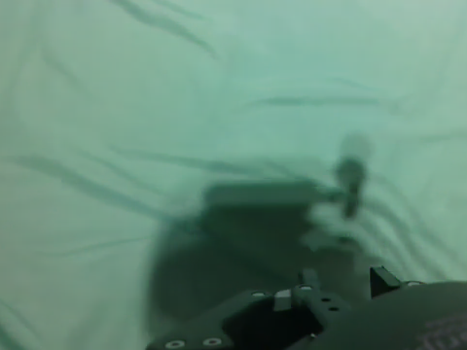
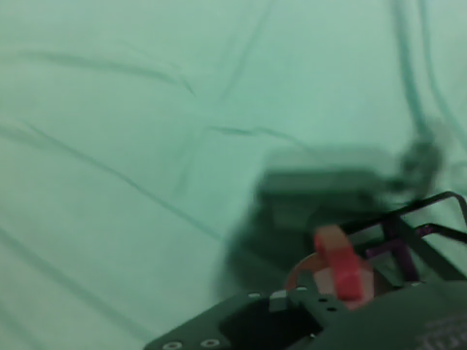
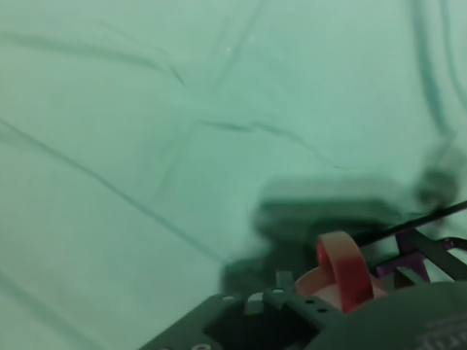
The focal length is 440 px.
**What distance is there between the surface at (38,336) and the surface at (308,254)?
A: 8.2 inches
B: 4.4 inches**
A

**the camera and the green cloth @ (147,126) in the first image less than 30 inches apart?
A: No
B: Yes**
B

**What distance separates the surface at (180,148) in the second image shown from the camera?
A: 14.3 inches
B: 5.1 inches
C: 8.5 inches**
A

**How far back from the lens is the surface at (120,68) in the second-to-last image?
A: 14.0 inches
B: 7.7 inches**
A

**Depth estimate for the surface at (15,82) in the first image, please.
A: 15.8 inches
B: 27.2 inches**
A

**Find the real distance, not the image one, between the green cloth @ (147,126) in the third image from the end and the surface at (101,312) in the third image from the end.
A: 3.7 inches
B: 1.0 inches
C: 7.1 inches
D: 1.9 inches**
C

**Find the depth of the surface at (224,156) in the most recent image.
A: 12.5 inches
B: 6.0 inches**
A

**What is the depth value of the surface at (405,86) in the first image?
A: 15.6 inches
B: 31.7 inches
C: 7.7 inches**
A

